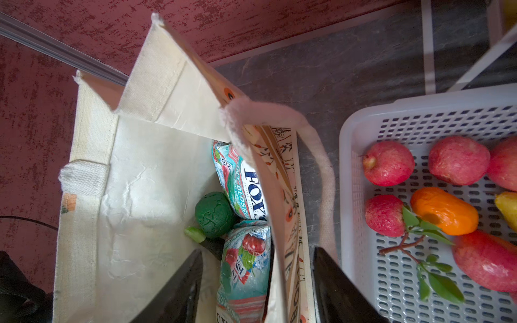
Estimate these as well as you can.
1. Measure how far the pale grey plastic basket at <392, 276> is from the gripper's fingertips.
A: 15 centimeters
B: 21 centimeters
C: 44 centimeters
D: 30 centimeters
D
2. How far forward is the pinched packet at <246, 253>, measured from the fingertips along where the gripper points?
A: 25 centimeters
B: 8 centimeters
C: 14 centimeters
B
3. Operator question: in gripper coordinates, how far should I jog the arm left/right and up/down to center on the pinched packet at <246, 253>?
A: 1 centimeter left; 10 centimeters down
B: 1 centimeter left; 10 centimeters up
A
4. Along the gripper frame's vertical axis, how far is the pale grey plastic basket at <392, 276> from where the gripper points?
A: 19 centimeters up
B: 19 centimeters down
B
